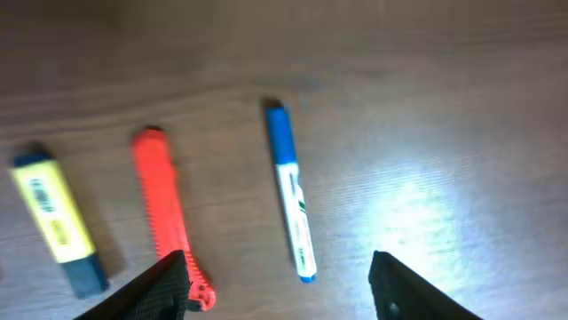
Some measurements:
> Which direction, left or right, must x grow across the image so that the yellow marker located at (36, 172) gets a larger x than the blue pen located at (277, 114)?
Left.
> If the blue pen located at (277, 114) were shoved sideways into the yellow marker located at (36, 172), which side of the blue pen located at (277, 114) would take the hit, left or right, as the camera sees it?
Left.
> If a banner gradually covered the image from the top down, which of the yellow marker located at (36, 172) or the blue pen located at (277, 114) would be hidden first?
The blue pen.
